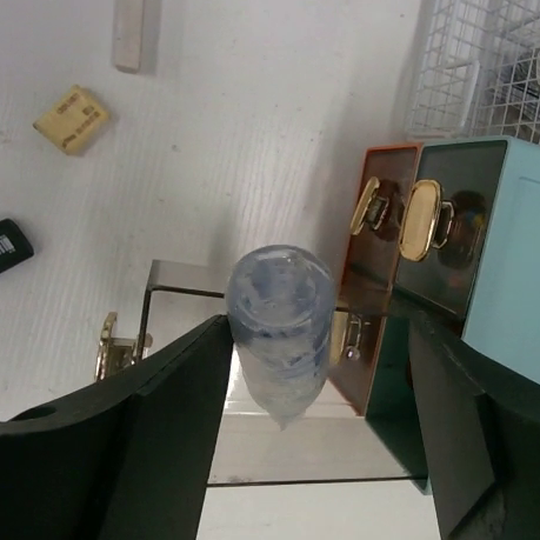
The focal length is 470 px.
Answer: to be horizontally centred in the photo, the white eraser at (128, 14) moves right.
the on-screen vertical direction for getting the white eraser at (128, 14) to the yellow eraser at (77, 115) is down
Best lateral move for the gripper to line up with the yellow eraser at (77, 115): left.
